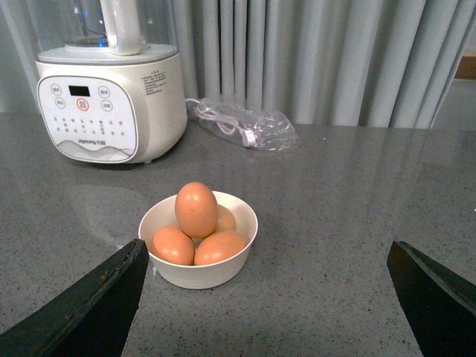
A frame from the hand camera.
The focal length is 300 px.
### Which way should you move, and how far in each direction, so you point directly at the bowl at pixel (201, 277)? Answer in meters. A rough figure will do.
left 0.04 m, down 0.14 m

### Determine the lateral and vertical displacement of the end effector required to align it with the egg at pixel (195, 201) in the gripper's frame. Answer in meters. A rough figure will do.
left 0.05 m, down 0.09 m

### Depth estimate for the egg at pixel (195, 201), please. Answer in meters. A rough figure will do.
0.28 m

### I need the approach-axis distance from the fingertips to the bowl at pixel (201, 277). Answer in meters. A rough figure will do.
0.11 m

